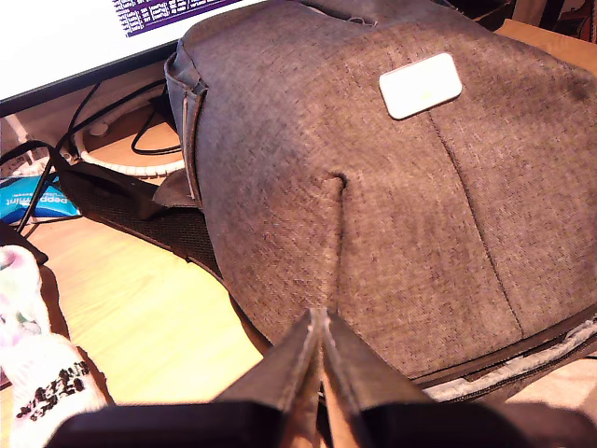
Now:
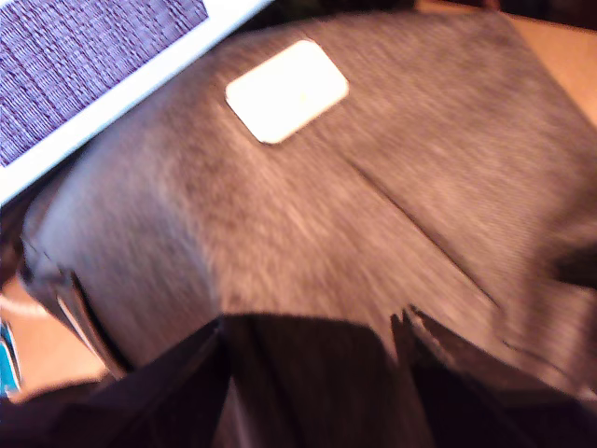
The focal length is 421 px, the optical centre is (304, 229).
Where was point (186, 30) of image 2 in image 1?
out of view
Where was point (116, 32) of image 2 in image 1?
out of view
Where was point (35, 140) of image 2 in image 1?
[161, 21]
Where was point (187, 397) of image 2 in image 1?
on the gripper
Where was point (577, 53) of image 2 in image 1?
out of view
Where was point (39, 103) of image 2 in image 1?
out of view
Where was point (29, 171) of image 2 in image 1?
[149, 45]
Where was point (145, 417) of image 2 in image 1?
on the gripper
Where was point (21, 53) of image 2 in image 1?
out of view
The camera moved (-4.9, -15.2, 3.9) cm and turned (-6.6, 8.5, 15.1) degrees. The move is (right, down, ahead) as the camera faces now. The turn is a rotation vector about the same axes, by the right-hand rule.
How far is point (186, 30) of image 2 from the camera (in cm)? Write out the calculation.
In image 1: out of view, so can't triangulate
Depth ≈ 47.4 cm
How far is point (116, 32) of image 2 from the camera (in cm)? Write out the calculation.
In image 1: out of view, so can't triangulate
Depth ≈ 41.4 cm
